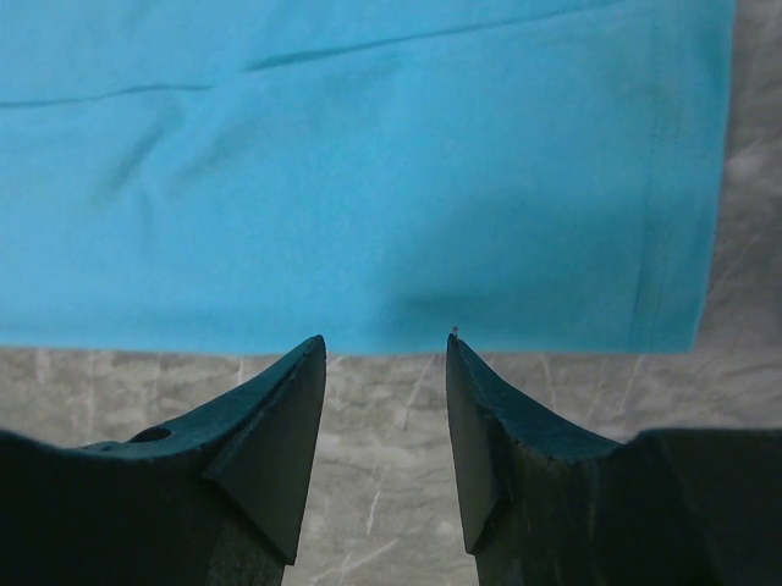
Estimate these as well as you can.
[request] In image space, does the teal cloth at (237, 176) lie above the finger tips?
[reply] Yes.
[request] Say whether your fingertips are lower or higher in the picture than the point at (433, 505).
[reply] Higher.
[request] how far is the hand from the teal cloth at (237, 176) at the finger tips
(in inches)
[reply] 3.3 inches.
